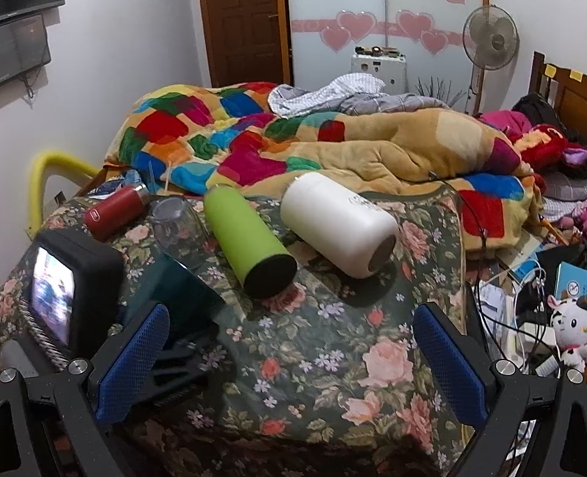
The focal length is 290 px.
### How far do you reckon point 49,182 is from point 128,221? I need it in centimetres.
around 117.0 centimetres

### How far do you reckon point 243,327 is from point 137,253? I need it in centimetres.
around 21.8 centimetres

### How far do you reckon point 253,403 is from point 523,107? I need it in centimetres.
around 149.1 centimetres

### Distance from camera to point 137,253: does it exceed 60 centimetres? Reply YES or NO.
NO

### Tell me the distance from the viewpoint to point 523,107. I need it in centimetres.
around 92.4 centimetres

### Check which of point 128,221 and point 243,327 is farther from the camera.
point 128,221

